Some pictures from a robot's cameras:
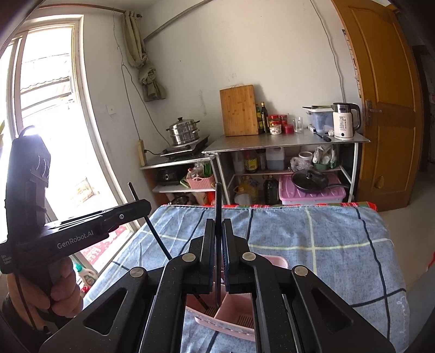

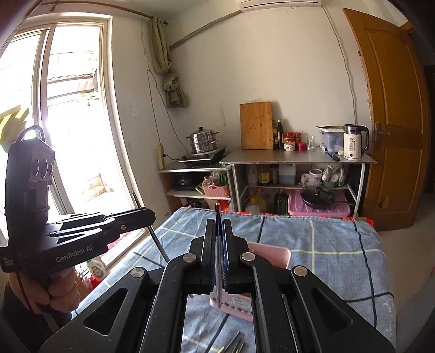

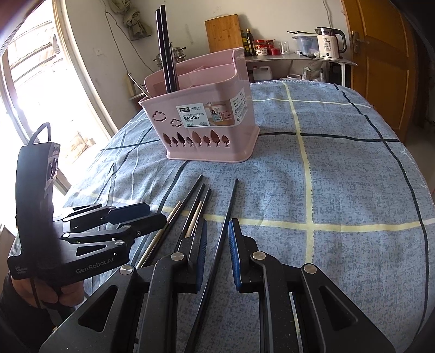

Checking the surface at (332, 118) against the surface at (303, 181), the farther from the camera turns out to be the surface at (332, 118).
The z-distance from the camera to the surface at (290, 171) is 182 millimetres.
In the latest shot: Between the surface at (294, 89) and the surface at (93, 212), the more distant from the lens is the surface at (294, 89).
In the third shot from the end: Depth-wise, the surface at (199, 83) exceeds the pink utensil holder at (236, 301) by 1172 millimetres.
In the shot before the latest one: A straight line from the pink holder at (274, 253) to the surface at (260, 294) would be 242 millimetres long.
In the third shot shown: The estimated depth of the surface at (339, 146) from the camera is 187 millimetres.
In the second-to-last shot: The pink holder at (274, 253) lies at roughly 263 millimetres from the camera.
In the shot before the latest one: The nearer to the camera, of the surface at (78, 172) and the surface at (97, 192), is the surface at (78, 172).
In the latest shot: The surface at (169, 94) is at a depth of 176 millimetres.
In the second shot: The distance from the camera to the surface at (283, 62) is 1133 millimetres.
